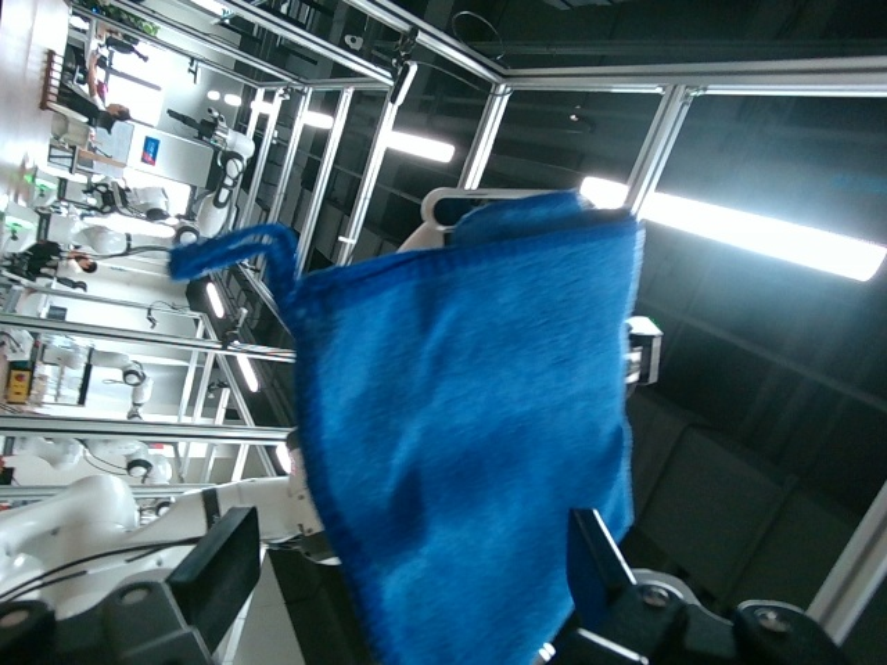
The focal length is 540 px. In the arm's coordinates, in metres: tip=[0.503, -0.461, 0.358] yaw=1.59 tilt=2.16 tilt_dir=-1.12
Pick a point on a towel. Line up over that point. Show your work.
Towel: at (470, 445)
Where the gripper would land: (414, 541)
Error right in the picture ≈ 0.010 m
Error up in the picture ≈ -0.028 m, after correcting for the viewing angle (in raw pixels, the point is above the landing spot)
Picture right, in the arm's axes = (cos(yaw), sin(yaw)) = (cos(1.59), sin(1.59)) = (-0.019, 1.000)
Picture up, in the arm's axes = (-sin(yaw), cos(yaw)) = (-1.000, -0.019)
Move = error right × picture right + error up × picture up = 0.010 × (-0.019, 1.000) + (-0.028) × (-1.000, -0.019) = (0.028, 0.011) m
Goal = tip + move = (0.503, -0.461) + (0.028, 0.011) = (0.531, -0.450) m
Distance to move = √(0.028² + 0.011²) = 0.030 m
Lined up already (within 0.02 m)? 0.030 ≥ 0.02, so no
